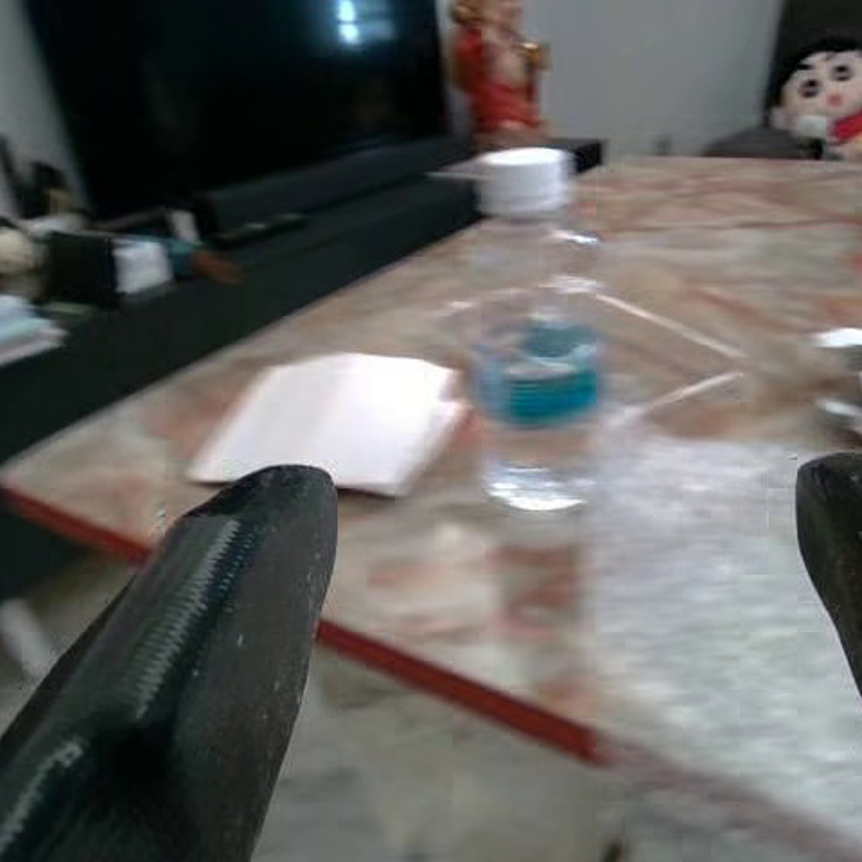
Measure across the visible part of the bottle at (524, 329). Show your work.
Physical size ≈ 4.3 cm
Edge pixels: (476, 332), (591, 327)
Apparent size = √((591 - 476)² + (332 - 327)²) = 115 px
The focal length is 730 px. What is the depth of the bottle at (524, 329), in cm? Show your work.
Depth = focal length × physical size / apparent size = 730 × 4.3 / 115 = 27.3 cm
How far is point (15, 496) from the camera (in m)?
0.354
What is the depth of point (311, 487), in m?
0.093
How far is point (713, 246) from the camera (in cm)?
59.6
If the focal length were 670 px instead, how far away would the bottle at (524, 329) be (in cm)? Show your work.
Depth = focal length × physical size / apparent size = 670 × 4.3 / 115 = 25.1 cm
